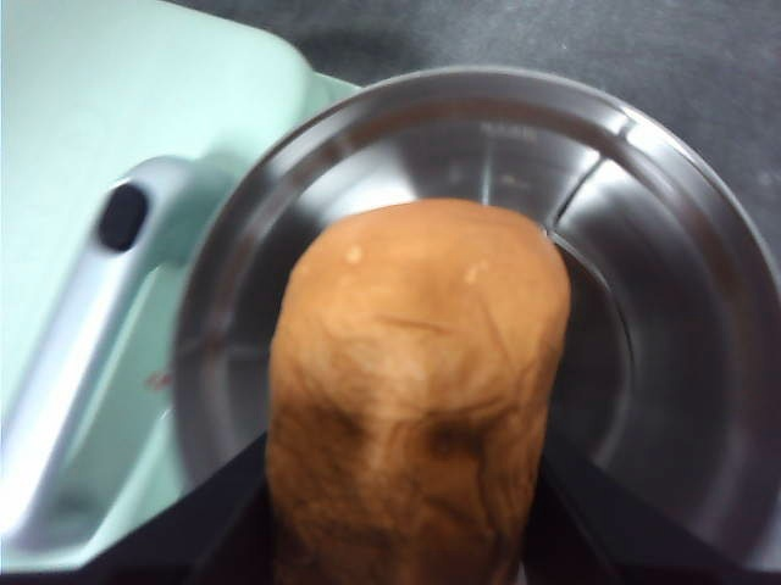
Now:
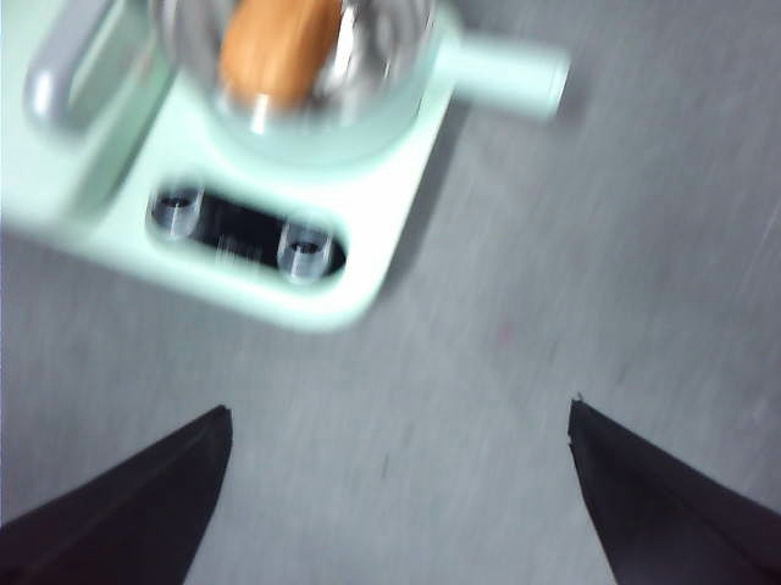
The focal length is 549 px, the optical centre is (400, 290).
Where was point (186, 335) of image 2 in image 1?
out of view
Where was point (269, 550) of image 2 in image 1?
out of view
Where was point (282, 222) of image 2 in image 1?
out of view
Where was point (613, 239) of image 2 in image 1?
out of view
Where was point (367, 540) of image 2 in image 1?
out of view
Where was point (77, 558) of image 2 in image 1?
on the gripper
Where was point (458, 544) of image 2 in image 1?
out of view
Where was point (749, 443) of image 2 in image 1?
out of view
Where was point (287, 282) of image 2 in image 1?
out of view
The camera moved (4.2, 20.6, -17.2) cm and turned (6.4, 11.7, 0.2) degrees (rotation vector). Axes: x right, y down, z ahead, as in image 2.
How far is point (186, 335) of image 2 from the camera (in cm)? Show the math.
Match in image 1: out of view, so can't triangulate
Depth ≈ 39.7 cm
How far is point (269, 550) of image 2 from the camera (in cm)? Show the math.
Match in image 1: out of view, so can't triangulate
Depth ≈ 37.0 cm
